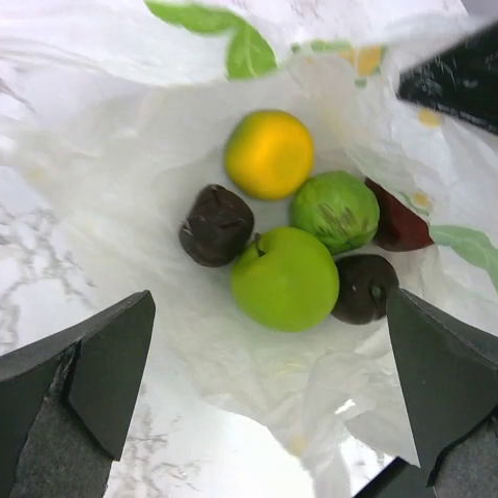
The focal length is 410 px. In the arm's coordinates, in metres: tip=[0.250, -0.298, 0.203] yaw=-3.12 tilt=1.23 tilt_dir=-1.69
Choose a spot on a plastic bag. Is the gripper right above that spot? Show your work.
Plastic bag: at (133, 176)
Spot straight below the gripper: (184, 346)
Gap right in the picture ≈ -0.051 m
Gap up in the picture ≈ 0.134 m
Picture right, in the arm's axes = (cos(yaw), sin(yaw)) = (cos(-3.12), sin(-3.12)) = (-1.000, -0.022)
Picture up, in the arm's axes = (-sin(yaw), cos(yaw)) = (0.022, -1.000)
Move = gap right × picture right + gap up × picture up = -0.051 × (-1.000, -0.022) + 0.134 × (0.022, -1.000) = (0.054, -0.133) m
Target = tip + move = (0.250, -0.298) + (0.054, -0.133) = (0.304, -0.431) m
Distance to move = √(0.054² + (-0.133)²) = 0.144 m
Lined up (within 0.02 m)? 0.144 ≥ 0.02, so no
